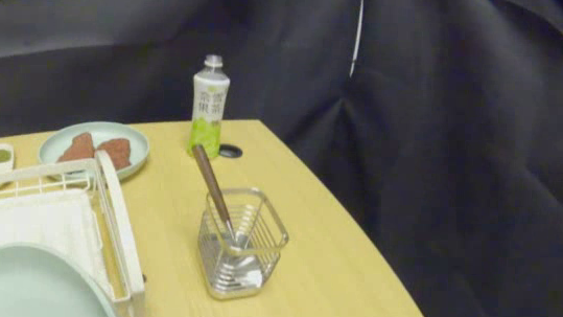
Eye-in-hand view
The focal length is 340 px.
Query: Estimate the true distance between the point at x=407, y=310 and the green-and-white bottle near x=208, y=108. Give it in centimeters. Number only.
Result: 47.3
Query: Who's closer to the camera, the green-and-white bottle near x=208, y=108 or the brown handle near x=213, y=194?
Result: brown handle
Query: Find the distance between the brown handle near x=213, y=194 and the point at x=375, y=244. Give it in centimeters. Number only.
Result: 76.8
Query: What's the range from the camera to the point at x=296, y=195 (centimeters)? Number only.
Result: 59.0
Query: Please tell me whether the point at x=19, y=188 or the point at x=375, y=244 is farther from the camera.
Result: point at x=375, y=244
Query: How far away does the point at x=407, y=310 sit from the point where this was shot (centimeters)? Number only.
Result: 40.6
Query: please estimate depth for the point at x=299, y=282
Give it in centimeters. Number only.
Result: 41.0
